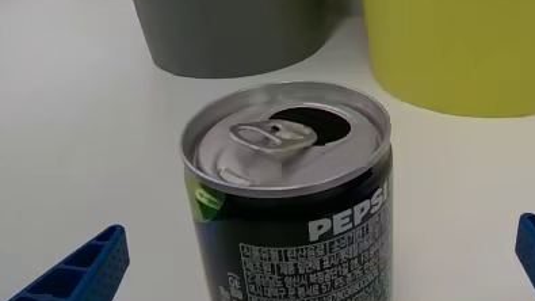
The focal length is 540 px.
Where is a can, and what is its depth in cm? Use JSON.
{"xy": [291, 213], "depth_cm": 11.2}
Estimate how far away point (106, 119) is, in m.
0.365
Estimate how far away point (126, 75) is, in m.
0.434
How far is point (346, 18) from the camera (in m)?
0.526
